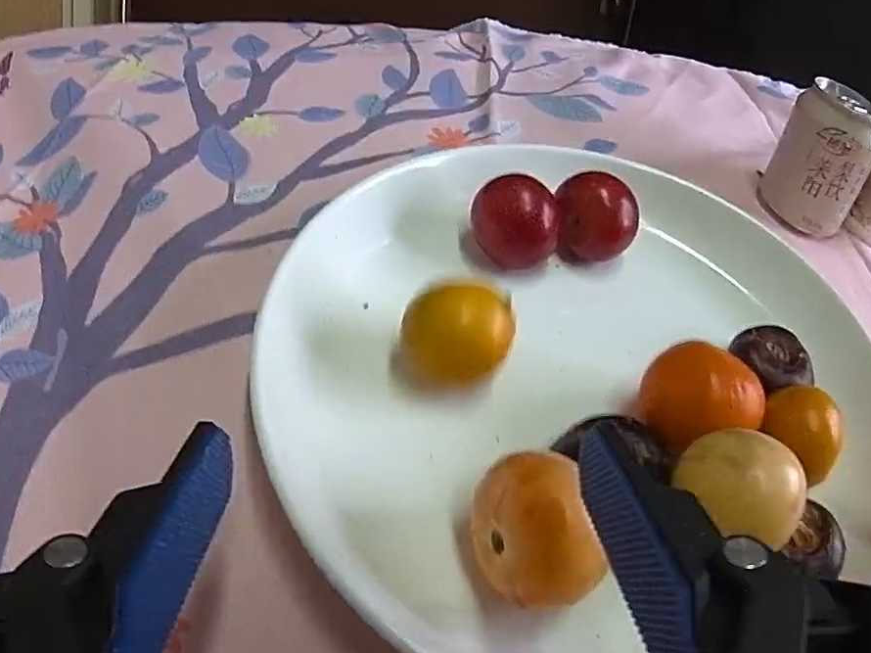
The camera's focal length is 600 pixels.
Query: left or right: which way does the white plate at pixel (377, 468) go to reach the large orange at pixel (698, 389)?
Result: right
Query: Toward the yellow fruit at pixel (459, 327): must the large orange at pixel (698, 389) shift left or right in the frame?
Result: left
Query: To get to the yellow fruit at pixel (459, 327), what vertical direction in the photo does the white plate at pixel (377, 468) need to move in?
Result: up
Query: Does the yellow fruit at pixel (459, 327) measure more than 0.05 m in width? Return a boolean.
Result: False
